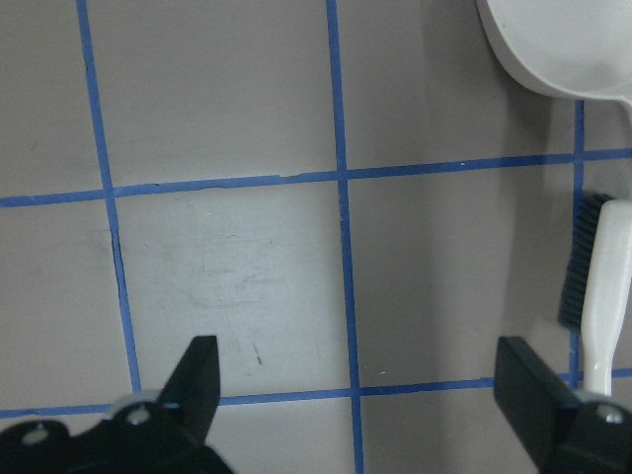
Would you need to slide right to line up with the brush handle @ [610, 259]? Yes.
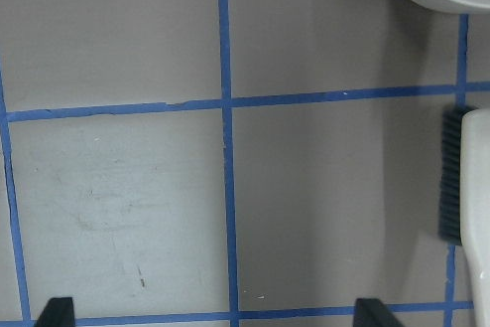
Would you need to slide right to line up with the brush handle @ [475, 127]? Yes.
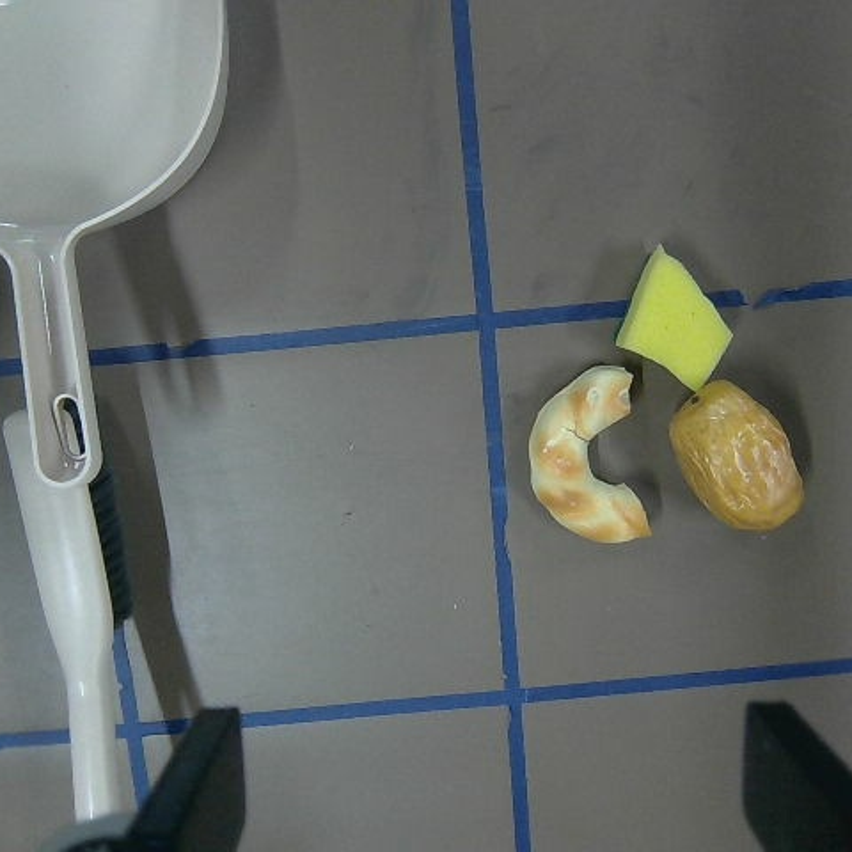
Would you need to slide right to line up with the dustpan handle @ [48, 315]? No.
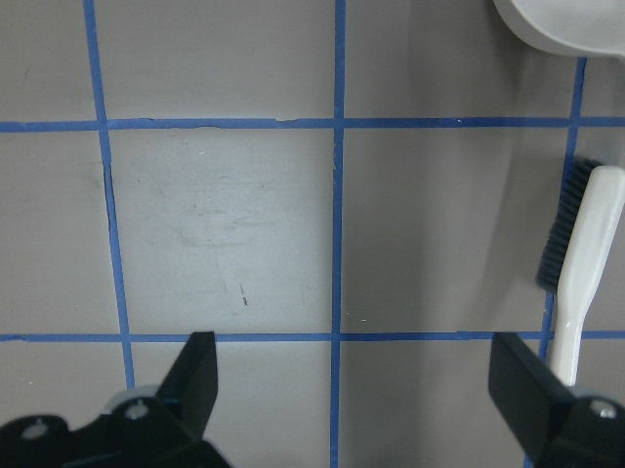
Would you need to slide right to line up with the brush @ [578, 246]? Yes.
